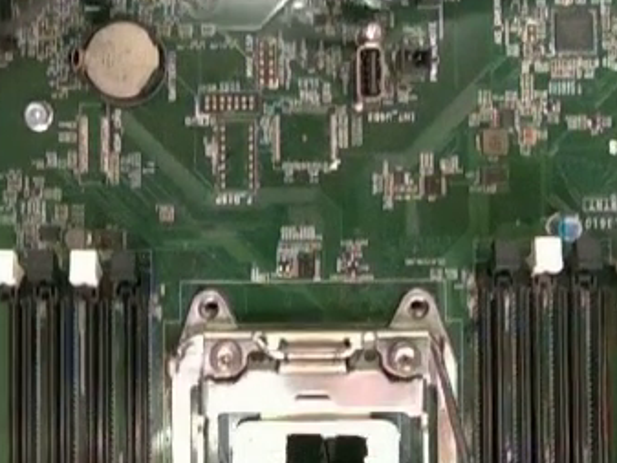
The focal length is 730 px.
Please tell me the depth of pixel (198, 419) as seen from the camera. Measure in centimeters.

Pixel (198, 419) sits about 19.3 cm away.

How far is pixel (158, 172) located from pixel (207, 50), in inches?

~1.4 in

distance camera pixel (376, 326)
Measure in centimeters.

19.5 cm or so.

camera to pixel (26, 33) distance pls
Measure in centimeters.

Somewhere near 19.3 cm.

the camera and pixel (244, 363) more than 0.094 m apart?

yes

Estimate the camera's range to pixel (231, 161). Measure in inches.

Depth: 7.7 in.

